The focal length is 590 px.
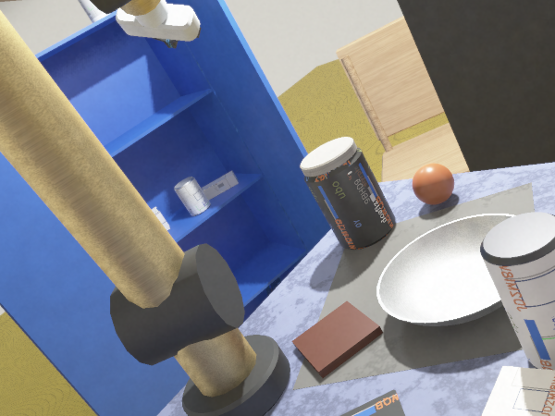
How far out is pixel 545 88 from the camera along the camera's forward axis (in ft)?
3.282

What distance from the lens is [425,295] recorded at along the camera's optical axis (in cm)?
64.6

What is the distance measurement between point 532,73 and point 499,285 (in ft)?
2.212

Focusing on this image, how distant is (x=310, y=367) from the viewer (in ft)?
2.125

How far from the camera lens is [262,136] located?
1714 millimetres

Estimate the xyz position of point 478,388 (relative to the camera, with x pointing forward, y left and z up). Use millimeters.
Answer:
(499, -174, -157)

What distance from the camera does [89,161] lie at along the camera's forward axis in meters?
0.526

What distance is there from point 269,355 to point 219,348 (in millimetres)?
63

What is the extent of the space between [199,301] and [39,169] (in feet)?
0.611

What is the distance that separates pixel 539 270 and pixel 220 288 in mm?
314

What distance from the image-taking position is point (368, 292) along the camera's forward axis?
0.717m

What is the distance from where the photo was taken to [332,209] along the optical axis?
0.797 m

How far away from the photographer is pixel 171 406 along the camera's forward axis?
725 millimetres

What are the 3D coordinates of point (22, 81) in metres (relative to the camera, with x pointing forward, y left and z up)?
(0.490, 0.205, 0.102)

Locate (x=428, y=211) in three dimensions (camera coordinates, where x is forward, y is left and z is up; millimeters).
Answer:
(817, -212, -4)

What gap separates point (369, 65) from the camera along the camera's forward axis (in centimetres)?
195.2

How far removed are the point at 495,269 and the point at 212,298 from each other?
27.1 centimetres
